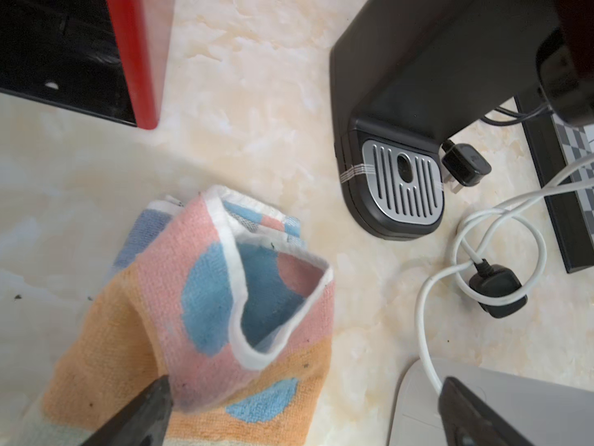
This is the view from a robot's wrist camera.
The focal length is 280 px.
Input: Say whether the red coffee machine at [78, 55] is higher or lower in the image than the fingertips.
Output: higher
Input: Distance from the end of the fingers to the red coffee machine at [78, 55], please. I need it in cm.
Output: 21.4
